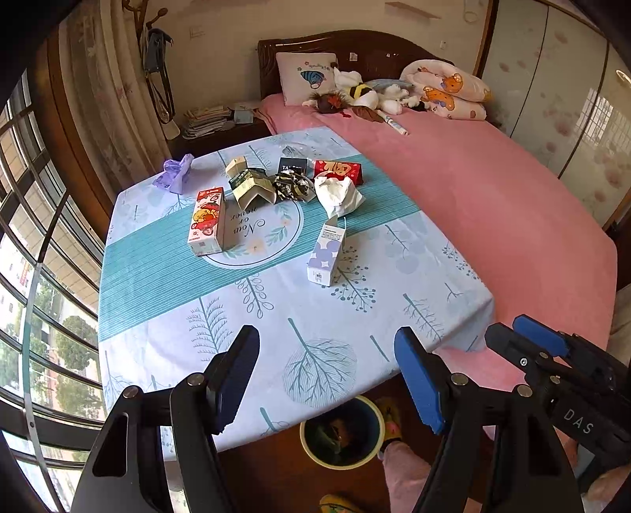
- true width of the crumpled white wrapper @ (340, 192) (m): 0.064
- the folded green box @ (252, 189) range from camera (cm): 39.5
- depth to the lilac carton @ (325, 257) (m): 0.334
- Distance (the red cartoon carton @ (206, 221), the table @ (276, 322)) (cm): 20.2
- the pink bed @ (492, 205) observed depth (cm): 72.4
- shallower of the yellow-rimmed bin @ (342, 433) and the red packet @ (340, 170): red packet
